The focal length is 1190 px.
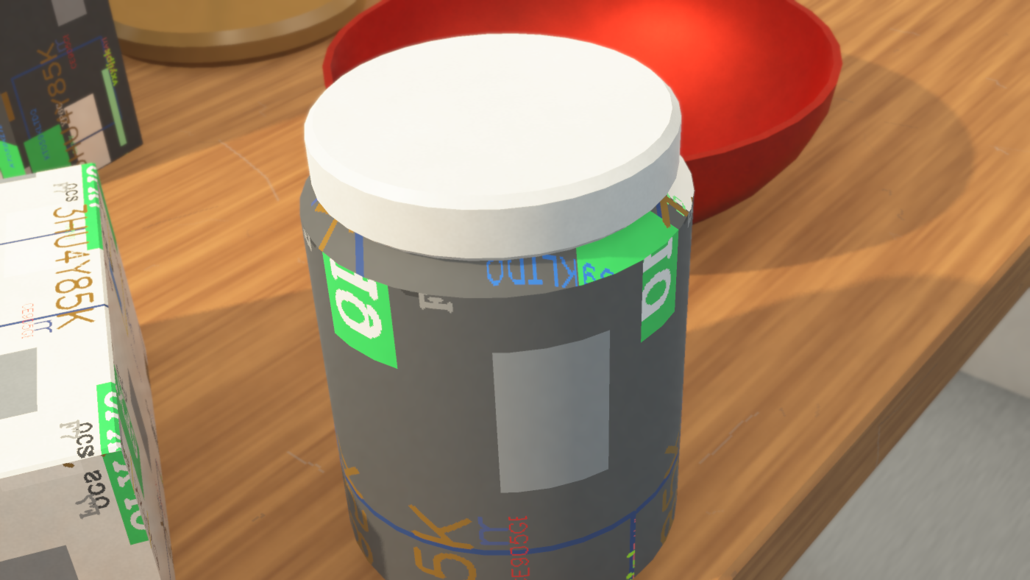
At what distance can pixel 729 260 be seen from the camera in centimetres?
42.1

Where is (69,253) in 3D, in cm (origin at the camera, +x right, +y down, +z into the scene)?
(-11.5, -0.9, 30.8)

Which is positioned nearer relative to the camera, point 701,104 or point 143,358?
point 143,358

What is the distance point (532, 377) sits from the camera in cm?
24.4

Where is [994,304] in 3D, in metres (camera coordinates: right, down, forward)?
(0.167, 0.005, 0.415)

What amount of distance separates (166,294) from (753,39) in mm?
252

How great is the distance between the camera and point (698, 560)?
307mm

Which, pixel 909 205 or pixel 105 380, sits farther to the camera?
pixel 909 205

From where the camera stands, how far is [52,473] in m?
0.244

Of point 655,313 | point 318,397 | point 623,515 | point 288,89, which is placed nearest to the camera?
point 655,313

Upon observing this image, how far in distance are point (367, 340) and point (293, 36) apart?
359 millimetres

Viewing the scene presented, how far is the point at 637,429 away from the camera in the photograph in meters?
0.267

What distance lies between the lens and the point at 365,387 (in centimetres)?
26.0

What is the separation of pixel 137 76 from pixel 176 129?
65mm

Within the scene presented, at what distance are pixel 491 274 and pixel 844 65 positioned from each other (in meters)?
0.368

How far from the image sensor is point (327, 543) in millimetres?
317

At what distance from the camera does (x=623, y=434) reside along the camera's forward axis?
26.5 centimetres
